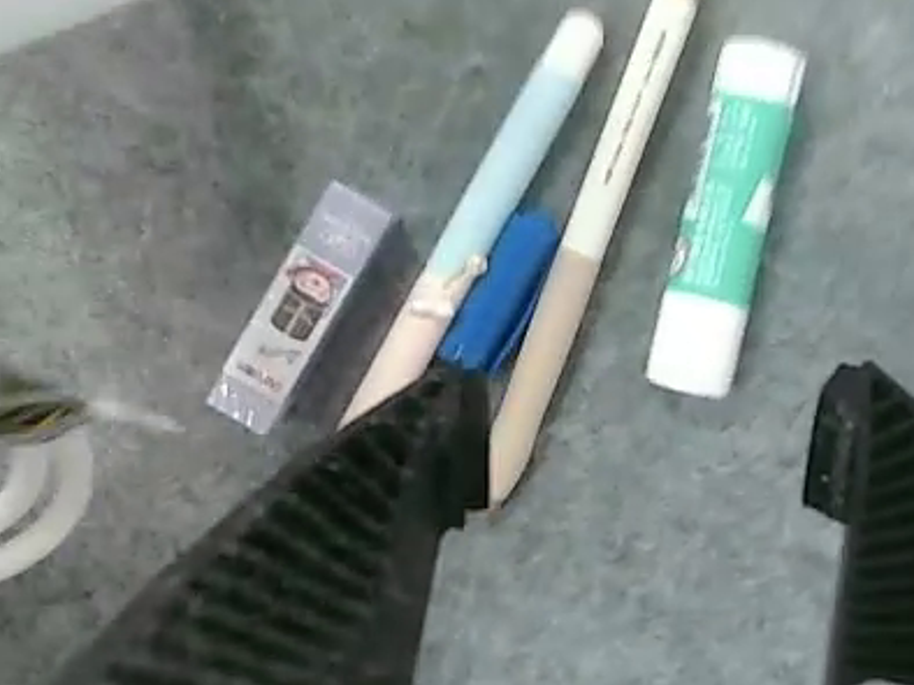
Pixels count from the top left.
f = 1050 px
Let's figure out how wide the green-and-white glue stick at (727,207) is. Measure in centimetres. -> 1.9 centimetres
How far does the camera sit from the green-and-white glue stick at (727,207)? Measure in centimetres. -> 23.3 centimetres
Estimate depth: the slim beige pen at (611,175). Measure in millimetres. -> 240 millimetres
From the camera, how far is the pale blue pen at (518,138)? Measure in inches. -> 9.4 inches
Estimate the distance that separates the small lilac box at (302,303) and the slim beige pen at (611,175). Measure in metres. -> 0.075 metres
